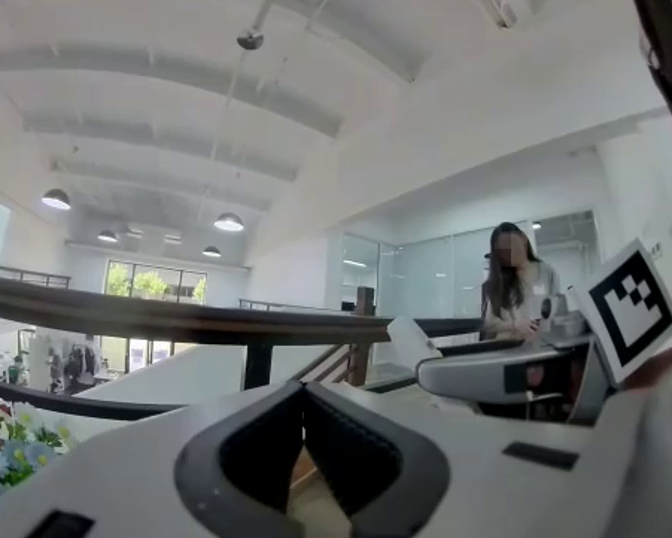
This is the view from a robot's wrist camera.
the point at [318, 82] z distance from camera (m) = 2.51
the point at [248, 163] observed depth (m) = 3.95
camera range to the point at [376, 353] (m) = 4.43
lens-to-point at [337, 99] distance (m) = 2.81
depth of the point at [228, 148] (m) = 3.61
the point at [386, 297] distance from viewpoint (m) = 4.70
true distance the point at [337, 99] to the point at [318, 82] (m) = 0.39
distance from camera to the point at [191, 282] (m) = 5.42
